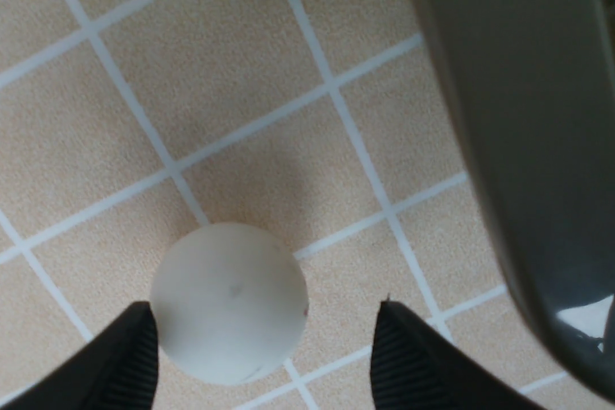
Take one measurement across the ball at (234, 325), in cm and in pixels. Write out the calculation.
Actual size ≈ 3.6 cm
Endpoints: (212, 225), (248, 382)
Apparent size = √((248 - 212)² + (382 - 225)²) = 161 px
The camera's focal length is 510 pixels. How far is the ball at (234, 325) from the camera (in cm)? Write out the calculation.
Depth = focal length · actual size / apparent size = 510 · 3.6 / 161 = 11.4 cm
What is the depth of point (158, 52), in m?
0.125
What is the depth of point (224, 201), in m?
0.138
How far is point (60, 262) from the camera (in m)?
0.141
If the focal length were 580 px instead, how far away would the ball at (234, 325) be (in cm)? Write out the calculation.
Depth = focal length · actual size / apparent size = 580 · 3.6 / 161 = 13.0 cm
